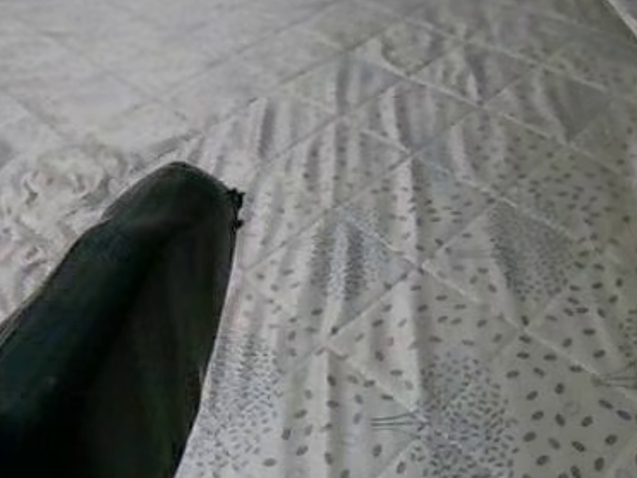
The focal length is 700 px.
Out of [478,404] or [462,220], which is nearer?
[478,404]

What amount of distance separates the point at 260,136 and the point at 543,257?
304 mm

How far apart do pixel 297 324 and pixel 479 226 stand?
0.166 metres

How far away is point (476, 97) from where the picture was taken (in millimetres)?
678

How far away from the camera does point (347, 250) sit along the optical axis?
571mm

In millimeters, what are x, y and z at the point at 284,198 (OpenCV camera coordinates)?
(-29, -36, 625)

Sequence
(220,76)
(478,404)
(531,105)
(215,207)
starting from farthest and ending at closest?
1. (220,76)
2. (531,105)
3. (478,404)
4. (215,207)

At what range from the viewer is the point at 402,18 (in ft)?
2.635

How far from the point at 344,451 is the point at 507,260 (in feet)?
0.621

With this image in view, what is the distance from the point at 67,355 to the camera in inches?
2.56

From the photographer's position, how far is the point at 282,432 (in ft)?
1.555

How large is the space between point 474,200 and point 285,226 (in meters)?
0.161

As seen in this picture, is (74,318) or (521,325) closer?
(74,318)

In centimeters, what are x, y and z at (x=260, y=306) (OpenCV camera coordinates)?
(-4.3, 5.1, 54.7)

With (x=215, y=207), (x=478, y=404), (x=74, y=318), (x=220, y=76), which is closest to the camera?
(x=74, y=318)

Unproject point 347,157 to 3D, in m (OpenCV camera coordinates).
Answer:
(0.027, -0.075, 0.647)

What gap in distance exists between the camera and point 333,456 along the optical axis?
1.495ft

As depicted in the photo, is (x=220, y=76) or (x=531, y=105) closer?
(x=531, y=105)

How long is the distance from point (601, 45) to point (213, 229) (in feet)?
2.354

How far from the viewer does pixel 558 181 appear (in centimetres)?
58.1

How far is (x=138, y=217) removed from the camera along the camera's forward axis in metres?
0.081

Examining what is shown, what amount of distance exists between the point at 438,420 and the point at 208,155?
351 millimetres

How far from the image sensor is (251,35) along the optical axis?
2.722 feet
